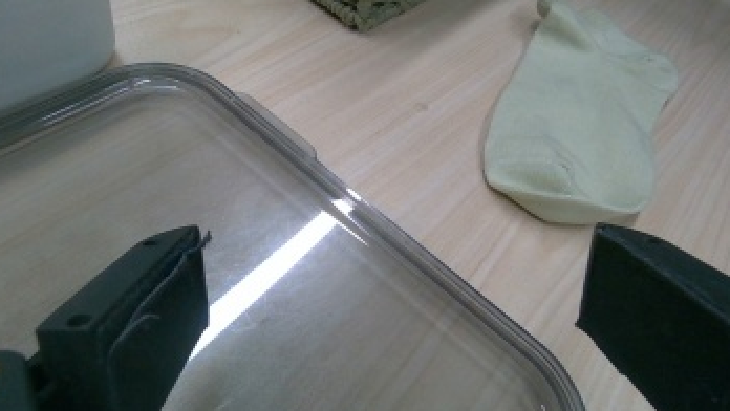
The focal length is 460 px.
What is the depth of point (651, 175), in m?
0.214
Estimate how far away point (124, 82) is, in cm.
17.3
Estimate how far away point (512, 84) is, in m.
0.229
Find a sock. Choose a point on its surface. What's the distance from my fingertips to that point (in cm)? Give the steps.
Where the fingertips would meet: at (392, 244), depth: about 11.2 cm
Sock: at (567, 149), depth: about 21.1 cm
Forward = object depth - fingertip depth = 21.1 - 11.2 = 9.9 cm
Right of the fingertips: about 9.1 cm
Down from the fingertips: about -3.8 cm
Total distance = sqrt(forward^2 + right^2 + down^2) = sqrt(9.9^2 + 9.1^2 + (-3.8)^2) = 14.0 cm
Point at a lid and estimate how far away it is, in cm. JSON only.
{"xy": [361, 370], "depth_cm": 13.3}
